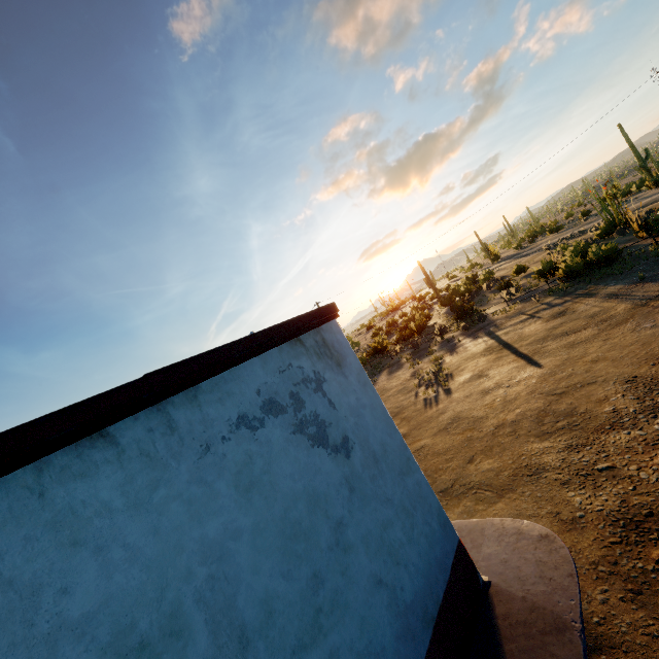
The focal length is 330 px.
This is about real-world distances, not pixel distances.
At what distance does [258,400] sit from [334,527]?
5.47ft

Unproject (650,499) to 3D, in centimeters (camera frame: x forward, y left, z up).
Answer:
(504, -491, -261)

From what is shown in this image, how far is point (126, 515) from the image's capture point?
2.48 metres

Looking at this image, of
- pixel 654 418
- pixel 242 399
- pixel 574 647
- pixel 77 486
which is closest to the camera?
pixel 77 486

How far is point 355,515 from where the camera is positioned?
13.1ft

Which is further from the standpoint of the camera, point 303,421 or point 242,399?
point 303,421

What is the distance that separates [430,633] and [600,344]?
11.0 metres

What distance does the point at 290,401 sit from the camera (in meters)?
4.03

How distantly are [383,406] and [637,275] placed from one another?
1793 centimetres

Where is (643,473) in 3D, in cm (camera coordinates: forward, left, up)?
(556, -529, -242)

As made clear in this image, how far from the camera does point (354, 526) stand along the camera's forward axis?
3.91 metres

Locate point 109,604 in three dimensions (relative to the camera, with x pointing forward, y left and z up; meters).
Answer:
(2.22, 1.48, -1.86)

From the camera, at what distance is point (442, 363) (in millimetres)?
19625

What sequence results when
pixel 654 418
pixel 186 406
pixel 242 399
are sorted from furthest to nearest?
1. pixel 654 418
2. pixel 242 399
3. pixel 186 406

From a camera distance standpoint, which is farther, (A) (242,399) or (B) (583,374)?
(B) (583,374)

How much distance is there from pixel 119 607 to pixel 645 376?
10817 mm

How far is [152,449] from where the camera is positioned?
9.13 ft

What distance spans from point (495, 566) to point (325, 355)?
447cm

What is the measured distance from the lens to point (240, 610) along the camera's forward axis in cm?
274

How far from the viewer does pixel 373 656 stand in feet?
11.1

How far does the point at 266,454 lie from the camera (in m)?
3.50

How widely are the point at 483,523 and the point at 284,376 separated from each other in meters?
5.25

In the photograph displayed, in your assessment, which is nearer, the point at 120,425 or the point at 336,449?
the point at 120,425
